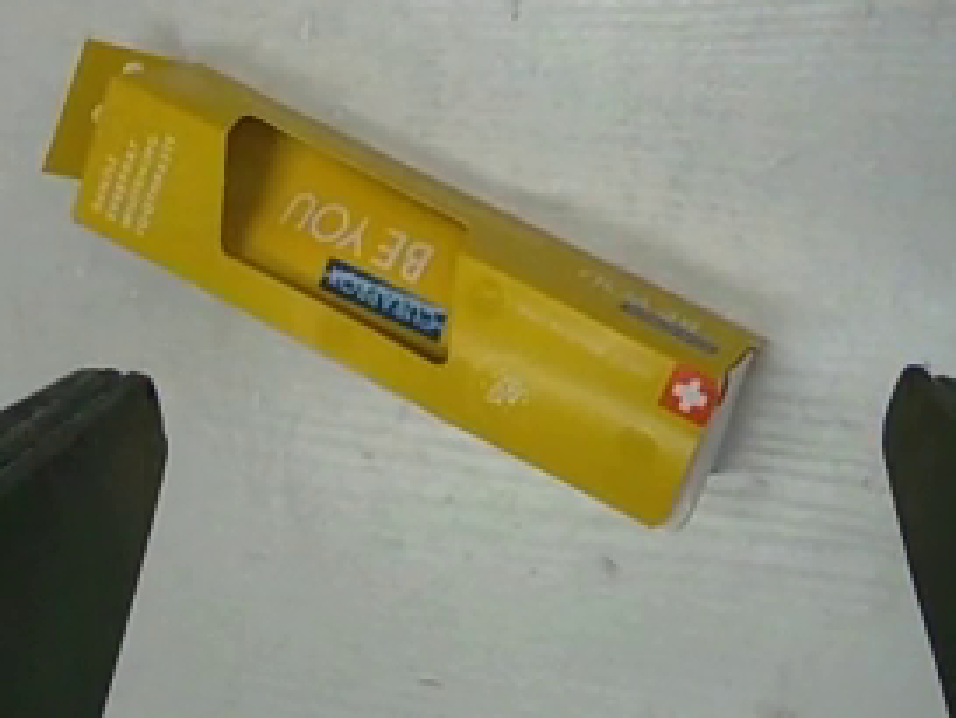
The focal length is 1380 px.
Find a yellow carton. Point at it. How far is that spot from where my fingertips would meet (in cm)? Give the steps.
Where the fingertips would meet: at (497, 373), depth ≈ 14.9 cm
Yellow carton: at (411, 281), depth ≈ 30.5 cm
Ahead = object depth - fingertip depth = 30.5 - 14.9 = 15.6 cm
Right of the fingertips ≈ -2.2 cm
Down from the fingertips ≈ 0.0 cm
Total distance = √(ahead² + right² + down²) = √(15.6² + (-2.2)² + 0.0²) = 15.8 cm
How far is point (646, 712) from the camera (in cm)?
32.4
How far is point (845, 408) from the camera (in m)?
0.302
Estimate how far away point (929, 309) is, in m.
0.295
